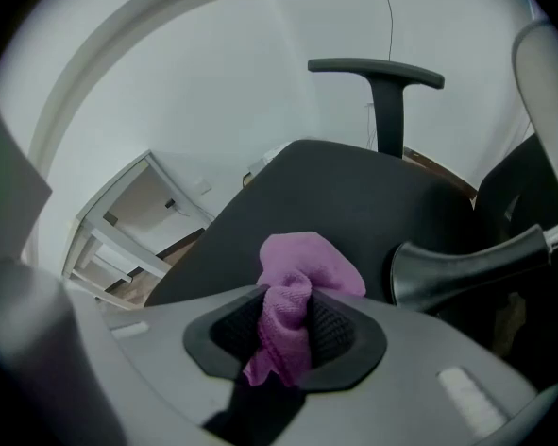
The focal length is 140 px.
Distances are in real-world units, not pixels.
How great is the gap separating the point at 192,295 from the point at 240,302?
0.159m

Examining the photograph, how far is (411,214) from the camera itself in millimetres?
153

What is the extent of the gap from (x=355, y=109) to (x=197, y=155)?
1.015 m

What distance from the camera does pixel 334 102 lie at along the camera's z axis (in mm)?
645

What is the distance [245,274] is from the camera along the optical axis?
0.590 ft

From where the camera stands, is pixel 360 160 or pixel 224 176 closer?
pixel 360 160

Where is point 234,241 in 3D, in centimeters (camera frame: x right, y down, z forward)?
(-7.0, 2.9, 21.9)

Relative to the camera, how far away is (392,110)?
0.164 metres

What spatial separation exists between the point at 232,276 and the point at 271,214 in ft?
0.360

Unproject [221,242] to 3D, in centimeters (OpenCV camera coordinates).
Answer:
(-9.5, 3.2, 22.6)

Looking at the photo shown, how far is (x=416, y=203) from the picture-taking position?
0.521 ft

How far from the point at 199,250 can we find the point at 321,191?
0.232 m

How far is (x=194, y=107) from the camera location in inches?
20.96

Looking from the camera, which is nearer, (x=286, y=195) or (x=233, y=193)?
(x=286, y=195)

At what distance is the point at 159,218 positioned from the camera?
0.886 metres

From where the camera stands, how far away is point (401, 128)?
178 millimetres

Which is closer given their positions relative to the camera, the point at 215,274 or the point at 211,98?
the point at 215,274

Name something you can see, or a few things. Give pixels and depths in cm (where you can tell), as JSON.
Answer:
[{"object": "seat", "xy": [360, 200]}, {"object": "cloth", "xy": [289, 303], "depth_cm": 9.1}]
